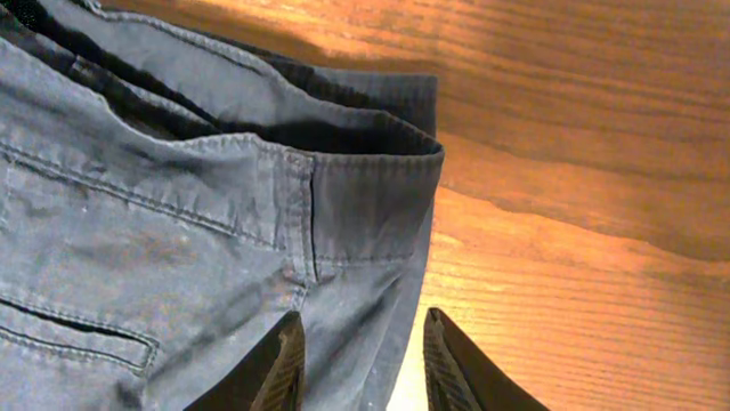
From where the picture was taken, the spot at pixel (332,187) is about 15.9 centimeters away.
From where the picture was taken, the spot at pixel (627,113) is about 17.0 centimeters away.
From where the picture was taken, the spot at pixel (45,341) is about 17.8 centimeters away.
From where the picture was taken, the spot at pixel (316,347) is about 17.3 centimeters away.
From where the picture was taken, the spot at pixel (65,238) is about 17.3 centimeters away.
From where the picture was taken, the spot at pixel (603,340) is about 18.0 centimeters away.
